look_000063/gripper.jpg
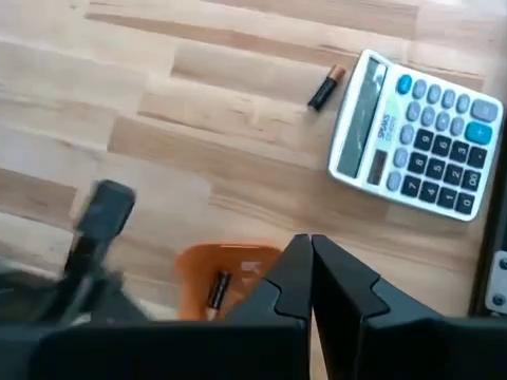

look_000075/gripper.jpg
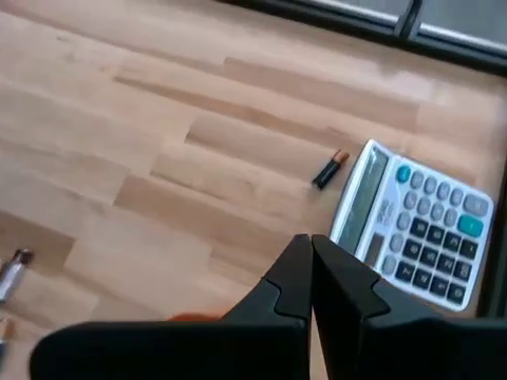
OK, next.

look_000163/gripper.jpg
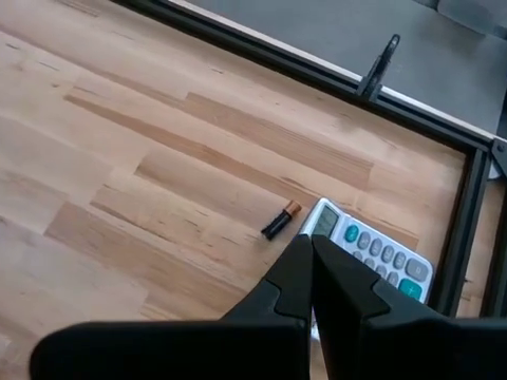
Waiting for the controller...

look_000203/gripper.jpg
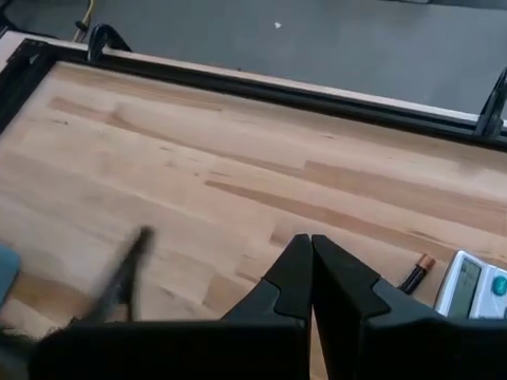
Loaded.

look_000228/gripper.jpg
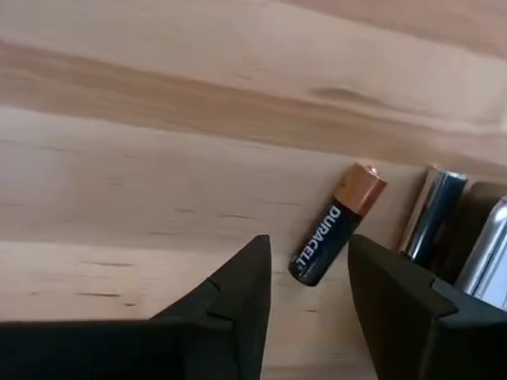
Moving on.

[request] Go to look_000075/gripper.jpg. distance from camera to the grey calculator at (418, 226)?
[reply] About 309 mm.
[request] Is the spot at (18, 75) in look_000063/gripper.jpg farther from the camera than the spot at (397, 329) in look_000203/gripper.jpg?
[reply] Yes.
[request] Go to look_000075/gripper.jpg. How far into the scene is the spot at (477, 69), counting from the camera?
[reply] About 365 mm.
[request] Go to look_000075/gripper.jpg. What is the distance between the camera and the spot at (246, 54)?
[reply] About 403 mm.
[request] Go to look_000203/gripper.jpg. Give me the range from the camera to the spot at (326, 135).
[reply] About 433 mm.
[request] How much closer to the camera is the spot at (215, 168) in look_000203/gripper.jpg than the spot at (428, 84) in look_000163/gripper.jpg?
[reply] 994 mm.
